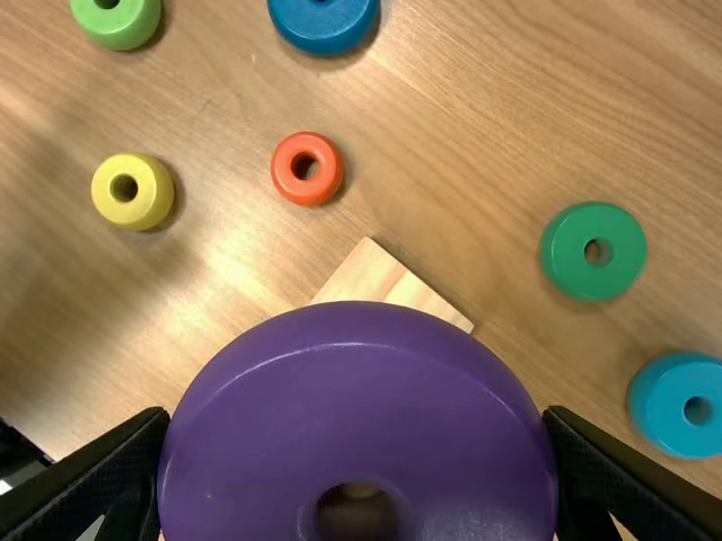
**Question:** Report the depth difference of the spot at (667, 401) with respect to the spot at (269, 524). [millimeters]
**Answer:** 168 mm.

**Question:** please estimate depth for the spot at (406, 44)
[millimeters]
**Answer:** 268 mm.

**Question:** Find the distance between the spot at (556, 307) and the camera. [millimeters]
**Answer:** 270 mm.

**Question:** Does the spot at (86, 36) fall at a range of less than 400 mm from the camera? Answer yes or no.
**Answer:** Yes.

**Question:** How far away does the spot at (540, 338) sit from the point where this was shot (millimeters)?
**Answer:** 271 mm.

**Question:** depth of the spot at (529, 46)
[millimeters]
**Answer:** 263 mm.

